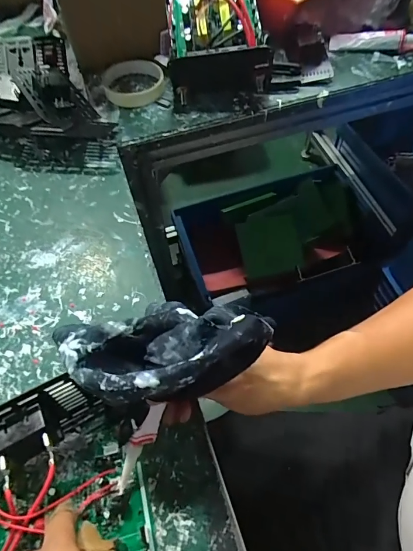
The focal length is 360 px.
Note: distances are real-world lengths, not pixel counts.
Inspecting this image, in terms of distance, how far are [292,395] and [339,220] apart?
33.36 inches

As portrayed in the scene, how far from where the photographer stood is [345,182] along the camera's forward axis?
3.493 feet

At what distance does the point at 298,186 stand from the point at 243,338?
908mm

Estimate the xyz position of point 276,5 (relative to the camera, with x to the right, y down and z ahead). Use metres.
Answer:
(0.101, -0.391, 0.527)

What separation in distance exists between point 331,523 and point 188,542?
8.33 inches

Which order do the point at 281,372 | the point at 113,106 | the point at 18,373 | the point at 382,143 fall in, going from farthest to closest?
1. the point at 382,143
2. the point at 113,106
3. the point at 18,373
4. the point at 281,372

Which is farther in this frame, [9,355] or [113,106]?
[113,106]

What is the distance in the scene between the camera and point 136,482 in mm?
274

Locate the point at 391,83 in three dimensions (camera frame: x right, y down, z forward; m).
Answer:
(0.271, -0.281, 0.532)

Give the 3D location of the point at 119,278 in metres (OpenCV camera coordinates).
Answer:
(-0.088, 0.003, 0.369)

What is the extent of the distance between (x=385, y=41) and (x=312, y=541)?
664mm

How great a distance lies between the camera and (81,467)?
0.926 feet

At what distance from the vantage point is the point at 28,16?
0.620 meters

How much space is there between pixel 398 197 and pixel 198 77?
30.79 inches

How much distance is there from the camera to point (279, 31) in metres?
0.568

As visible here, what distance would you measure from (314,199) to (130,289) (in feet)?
2.668

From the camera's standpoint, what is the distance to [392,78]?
1.723 feet

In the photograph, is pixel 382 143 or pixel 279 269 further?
pixel 382 143

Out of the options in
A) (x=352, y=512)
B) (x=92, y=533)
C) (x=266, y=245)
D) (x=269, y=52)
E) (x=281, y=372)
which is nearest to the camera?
(x=92, y=533)

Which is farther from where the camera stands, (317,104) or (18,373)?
(317,104)

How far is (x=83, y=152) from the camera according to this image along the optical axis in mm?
459

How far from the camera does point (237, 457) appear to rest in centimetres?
43.7

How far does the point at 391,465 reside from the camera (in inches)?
15.83
